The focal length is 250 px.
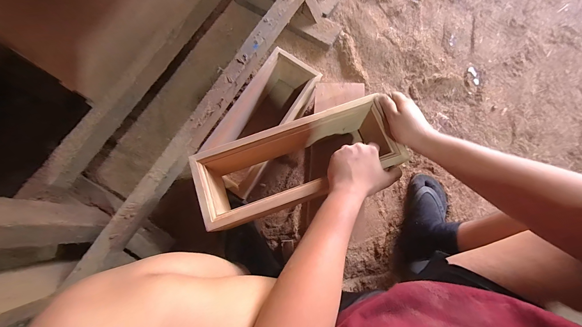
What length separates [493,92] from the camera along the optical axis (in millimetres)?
830

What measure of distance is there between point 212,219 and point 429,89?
0.778m

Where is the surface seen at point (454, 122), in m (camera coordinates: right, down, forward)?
(0.524, -0.131, 0.796)

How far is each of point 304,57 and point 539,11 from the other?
901mm

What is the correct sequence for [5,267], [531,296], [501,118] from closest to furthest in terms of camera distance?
1. [531,296]
2. [5,267]
3. [501,118]

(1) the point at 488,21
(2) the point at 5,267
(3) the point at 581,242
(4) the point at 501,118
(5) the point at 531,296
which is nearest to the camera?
(3) the point at 581,242

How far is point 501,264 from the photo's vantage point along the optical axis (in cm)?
38.7

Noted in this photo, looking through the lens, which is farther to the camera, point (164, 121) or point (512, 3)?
point (512, 3)

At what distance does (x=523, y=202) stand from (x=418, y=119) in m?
0.189

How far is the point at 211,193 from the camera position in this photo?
0.475 m

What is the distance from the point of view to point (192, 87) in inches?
30.52

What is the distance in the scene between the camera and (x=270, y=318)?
287 millimetres

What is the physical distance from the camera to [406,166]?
75.5 cm

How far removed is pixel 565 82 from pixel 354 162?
0.956 metres

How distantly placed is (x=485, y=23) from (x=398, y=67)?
378 mm

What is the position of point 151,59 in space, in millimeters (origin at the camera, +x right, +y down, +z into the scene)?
(-316, -236, 562)

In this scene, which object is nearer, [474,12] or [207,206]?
[207,206]

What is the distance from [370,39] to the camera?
833mm

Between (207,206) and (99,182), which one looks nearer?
(207,206)

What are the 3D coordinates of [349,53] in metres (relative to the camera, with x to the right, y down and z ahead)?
(0.192, -0.360, 0.807)

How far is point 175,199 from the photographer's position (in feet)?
2.232

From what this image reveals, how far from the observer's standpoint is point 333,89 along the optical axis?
646mm

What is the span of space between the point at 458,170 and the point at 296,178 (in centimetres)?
43.1
